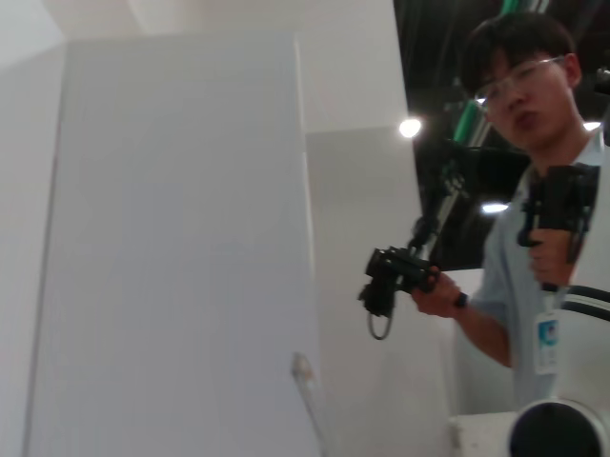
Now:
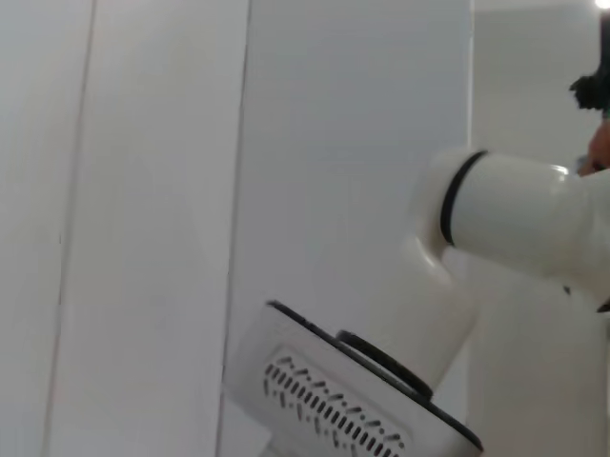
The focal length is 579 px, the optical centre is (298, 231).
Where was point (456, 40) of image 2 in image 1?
[282, 156]
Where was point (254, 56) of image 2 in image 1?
[55, 170]
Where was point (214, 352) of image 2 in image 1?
out of view
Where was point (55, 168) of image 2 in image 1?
out of view
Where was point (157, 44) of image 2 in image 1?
out of view
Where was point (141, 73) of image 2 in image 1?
out of view
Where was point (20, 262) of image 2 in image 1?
out of view
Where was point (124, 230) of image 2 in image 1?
out of view
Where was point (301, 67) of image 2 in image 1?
[114, 182]
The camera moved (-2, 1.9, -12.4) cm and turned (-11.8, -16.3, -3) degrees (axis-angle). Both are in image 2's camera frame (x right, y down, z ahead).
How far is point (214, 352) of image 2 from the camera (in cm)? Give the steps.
In image 1: out of view, so can't triangulate
Depth ≈ 97.0 cm
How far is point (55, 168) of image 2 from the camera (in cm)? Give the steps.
In image 1: out of view, so can't triangulate
Depth ≈ 62.8 cm
